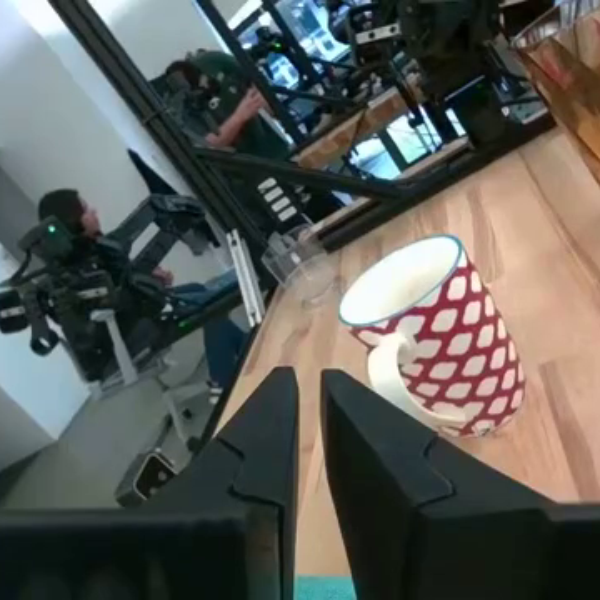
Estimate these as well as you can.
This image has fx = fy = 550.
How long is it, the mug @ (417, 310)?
Estimated 12.2 cm.
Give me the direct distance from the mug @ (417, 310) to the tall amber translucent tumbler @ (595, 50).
The distance is about 21.2 cm.
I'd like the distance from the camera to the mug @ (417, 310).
28.8 cm, roughly.
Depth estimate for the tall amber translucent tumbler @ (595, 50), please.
I'd estimate 33.9 cm.
